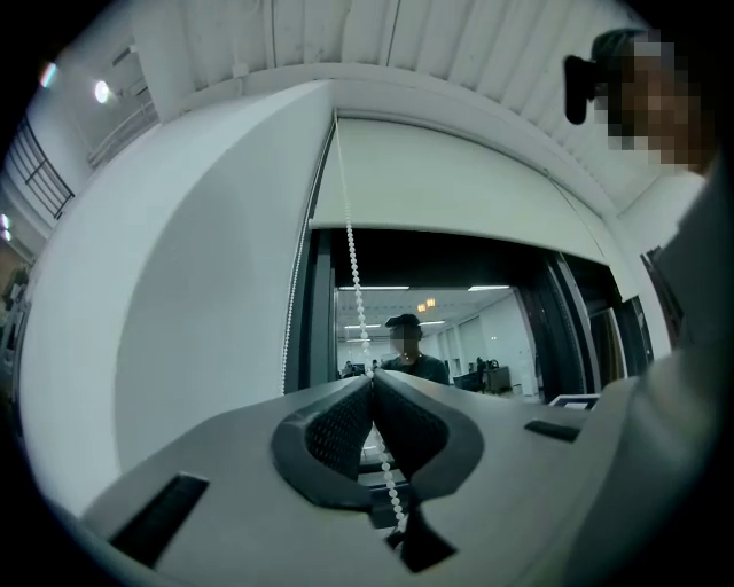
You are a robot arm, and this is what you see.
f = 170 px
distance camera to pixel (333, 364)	0.295 m
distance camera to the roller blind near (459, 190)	0.427 m
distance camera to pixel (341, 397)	0.074 m
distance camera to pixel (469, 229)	0.357 m
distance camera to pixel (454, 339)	3.762 m
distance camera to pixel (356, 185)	0.390 m
